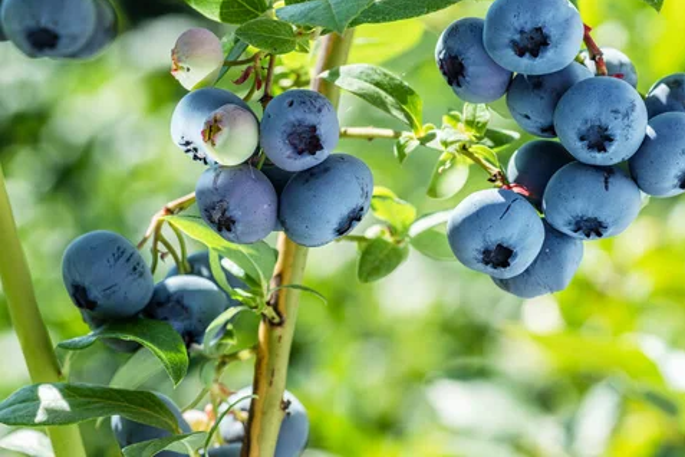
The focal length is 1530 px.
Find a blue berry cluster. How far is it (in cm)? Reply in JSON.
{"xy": [585, 142], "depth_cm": 26.2}
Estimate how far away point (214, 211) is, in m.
0.26
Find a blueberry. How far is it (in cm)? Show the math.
Position in the image: (533, 30)
Edges: (484, 28), (582, 33)
Apparent size = sqrt((582 - 484)**2 + (33 - 28)**2) = 98 px
True size ~ 1.6 cm
Depth = focal length * true size / apparent size = 1530 * 1.6 / 98 = 25.0 cm
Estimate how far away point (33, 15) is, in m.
0.33
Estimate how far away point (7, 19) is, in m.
0.34
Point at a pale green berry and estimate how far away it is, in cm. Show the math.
Position in the image: (197, 58)
Edges: (190, 89), (203, 29)
Apparent size = sqrt((203 - 190)**2 + (89 - 29)**2) = 61 px
True size ~ 1.0 cm
Depth = focal length * true size / apparent size = 1530 * 1.0 / 61 = 25.1 cm
